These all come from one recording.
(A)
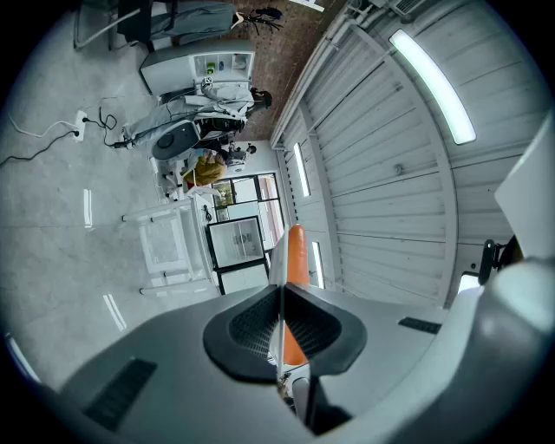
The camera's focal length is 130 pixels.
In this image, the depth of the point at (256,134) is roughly 3.75 m.
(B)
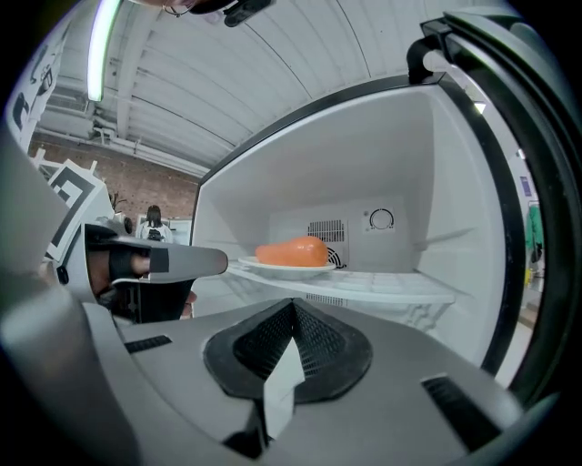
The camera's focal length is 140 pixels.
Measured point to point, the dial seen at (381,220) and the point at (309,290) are 0.21 m apart.
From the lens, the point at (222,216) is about 0.28 m away.
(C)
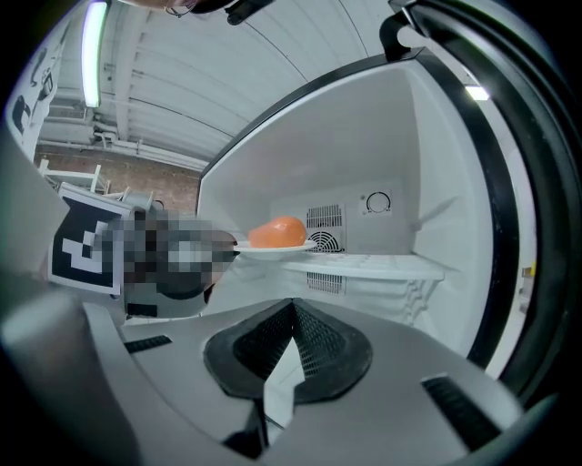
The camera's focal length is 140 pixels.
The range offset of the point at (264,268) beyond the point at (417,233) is 0.25 m.
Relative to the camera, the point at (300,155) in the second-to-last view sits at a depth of 0.15 m.
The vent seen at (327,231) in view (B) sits 0.30 m from the camera.
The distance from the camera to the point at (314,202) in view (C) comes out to 0.32 m.
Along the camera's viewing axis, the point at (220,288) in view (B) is 0.27 m out.
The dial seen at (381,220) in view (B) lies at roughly 0.23 m from the camera.
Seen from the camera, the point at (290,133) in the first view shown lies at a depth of 3.44 m.
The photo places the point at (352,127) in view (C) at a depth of 0.12 m.
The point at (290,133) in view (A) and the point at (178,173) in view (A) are 3.13 m apart.
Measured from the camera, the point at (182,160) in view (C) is 1.94 m away.
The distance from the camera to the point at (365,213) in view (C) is 0.25 m.
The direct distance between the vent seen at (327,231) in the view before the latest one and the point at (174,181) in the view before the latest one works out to 3.05 m.
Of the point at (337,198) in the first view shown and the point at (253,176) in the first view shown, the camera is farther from the point at (253,176) in the first view shown.
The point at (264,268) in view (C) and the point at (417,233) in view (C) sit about 0.36 m from each other.
